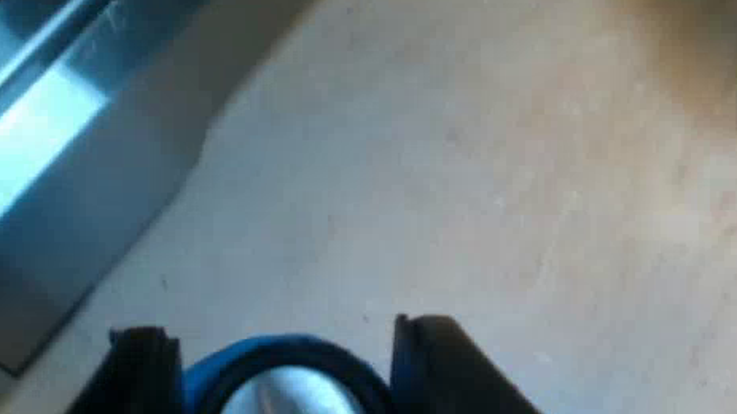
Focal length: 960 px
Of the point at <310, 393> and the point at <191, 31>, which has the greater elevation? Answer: The point at <310, 393>.
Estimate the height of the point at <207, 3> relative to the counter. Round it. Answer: ~5cm.
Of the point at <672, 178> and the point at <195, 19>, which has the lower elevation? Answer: The point at <672, 178>.
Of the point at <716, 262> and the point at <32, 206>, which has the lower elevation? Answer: The point at <716, 262>.
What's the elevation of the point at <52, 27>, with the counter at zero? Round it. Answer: ~6cm.
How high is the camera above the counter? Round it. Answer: ~20cm.
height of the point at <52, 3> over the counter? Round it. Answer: ~6cm.
